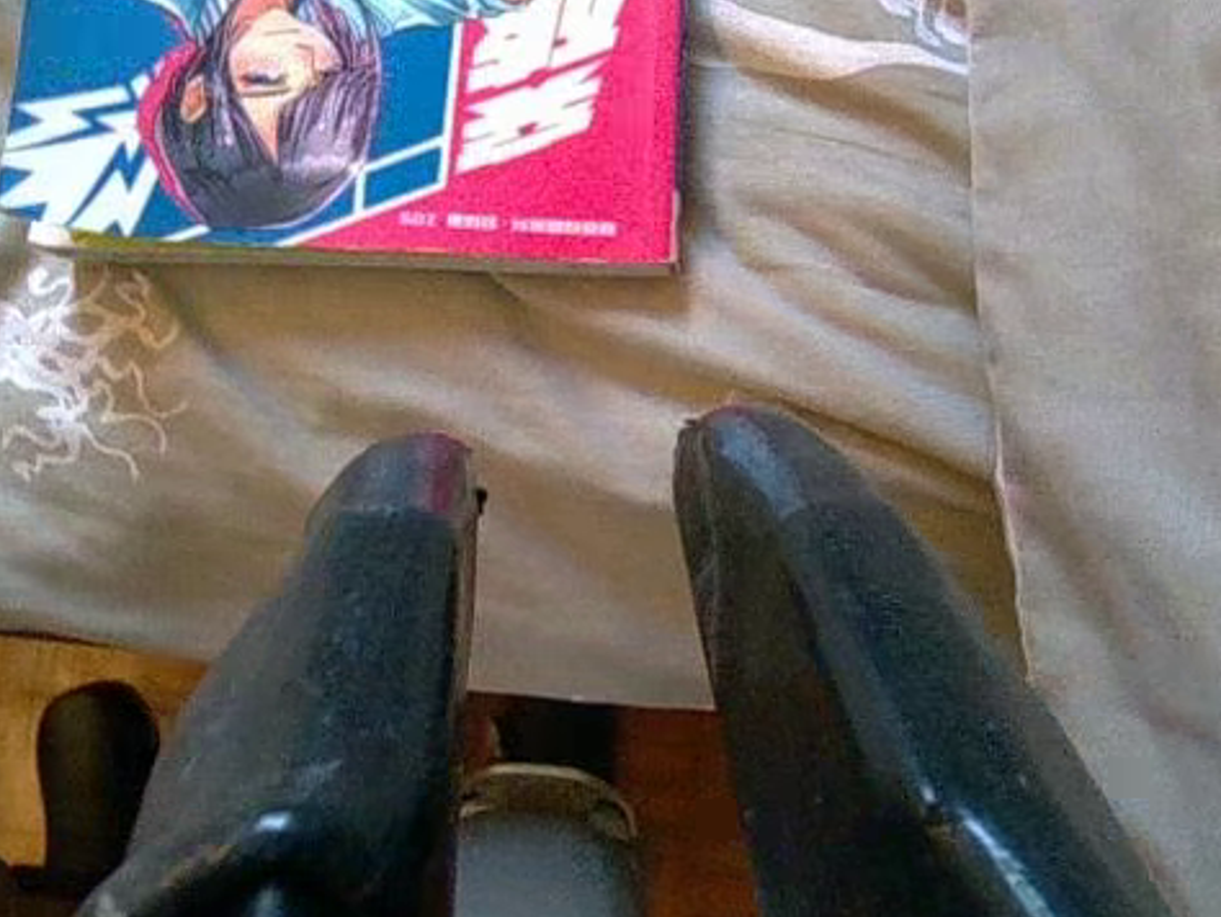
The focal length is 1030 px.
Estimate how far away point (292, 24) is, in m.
0.236
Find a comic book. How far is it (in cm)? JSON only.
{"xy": [369, 27], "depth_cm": 23.4}
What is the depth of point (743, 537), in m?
0.081
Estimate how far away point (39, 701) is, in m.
0.730
